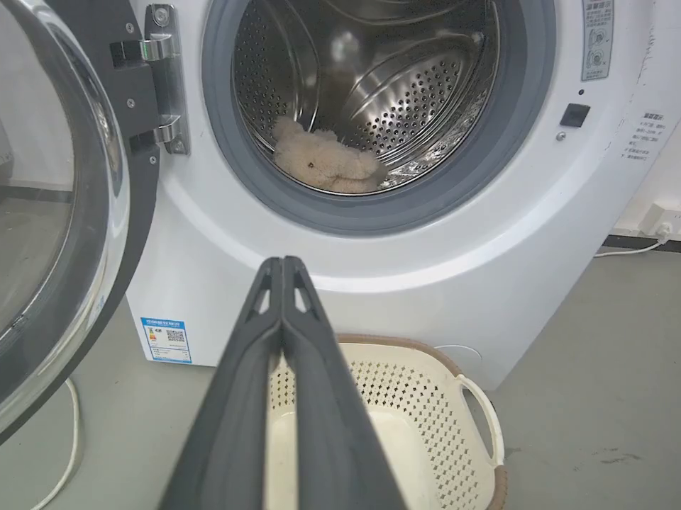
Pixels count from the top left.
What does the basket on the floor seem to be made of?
Plastic
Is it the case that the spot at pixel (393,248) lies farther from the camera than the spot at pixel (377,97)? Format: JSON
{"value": false}
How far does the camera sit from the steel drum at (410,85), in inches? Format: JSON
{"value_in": 27.7}
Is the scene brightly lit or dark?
Brightly lit
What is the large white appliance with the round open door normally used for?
It is normally used for washing clothes.
